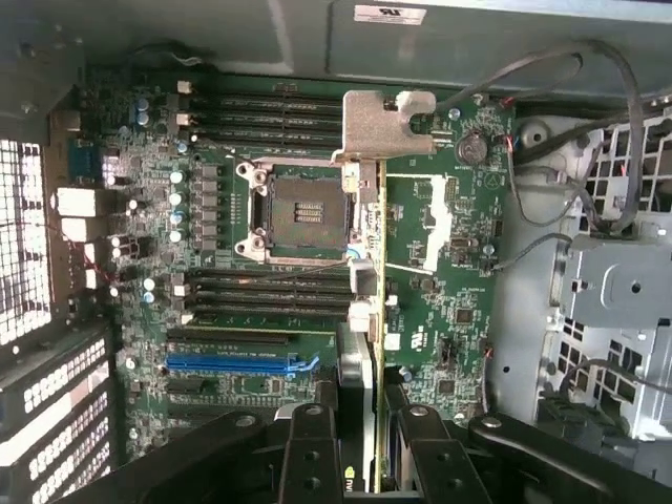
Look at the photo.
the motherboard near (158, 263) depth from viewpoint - 300 millimeters
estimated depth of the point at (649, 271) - 230 millimeters
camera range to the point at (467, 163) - 291 millimeters
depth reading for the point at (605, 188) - 289 millimeters
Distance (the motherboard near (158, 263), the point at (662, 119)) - 341 millimeters
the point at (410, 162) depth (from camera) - 294 millimeters
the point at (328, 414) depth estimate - 105 millimeters
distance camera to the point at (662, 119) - 246 millimeters
